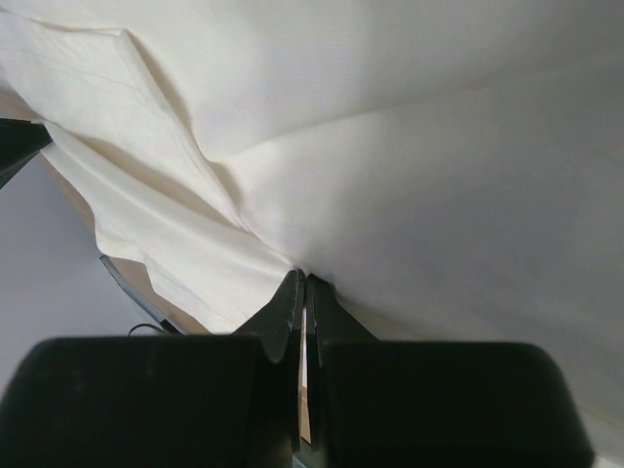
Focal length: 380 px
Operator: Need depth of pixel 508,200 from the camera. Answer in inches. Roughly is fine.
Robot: 3
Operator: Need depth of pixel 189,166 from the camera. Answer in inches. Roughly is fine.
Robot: 6
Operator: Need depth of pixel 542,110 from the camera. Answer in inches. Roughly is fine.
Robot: 3
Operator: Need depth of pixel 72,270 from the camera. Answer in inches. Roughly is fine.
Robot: 26
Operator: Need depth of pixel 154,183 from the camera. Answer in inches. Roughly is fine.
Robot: 8
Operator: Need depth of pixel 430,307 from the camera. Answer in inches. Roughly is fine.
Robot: 4
